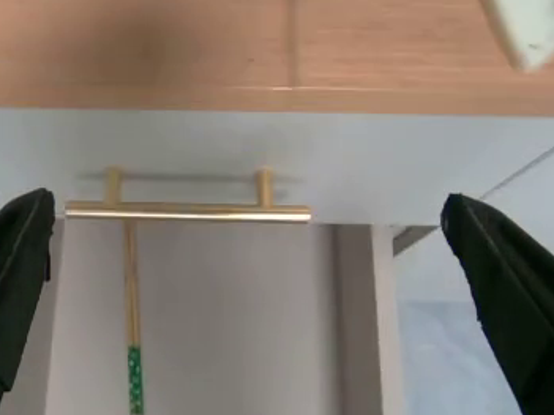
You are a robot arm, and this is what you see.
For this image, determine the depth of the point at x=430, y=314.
993 mm
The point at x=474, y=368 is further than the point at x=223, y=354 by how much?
386 mm
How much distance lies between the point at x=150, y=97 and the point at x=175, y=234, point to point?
404 mm
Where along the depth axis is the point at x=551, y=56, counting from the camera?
270 mm
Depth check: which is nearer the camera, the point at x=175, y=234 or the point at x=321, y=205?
The point at x=321, y=205
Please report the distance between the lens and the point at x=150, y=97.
226 mm
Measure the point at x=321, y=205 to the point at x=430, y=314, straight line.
651 mm
